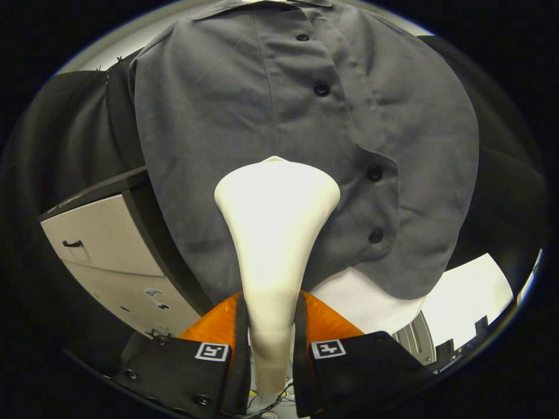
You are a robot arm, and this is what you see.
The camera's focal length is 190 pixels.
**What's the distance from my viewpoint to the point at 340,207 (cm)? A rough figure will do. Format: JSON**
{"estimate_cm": 18}

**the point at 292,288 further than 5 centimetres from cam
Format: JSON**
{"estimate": true}

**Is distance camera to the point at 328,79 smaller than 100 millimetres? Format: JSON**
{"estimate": false}

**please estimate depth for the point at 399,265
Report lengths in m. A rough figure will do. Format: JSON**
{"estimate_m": 0.19}

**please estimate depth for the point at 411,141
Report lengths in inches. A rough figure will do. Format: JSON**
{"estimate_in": 6}

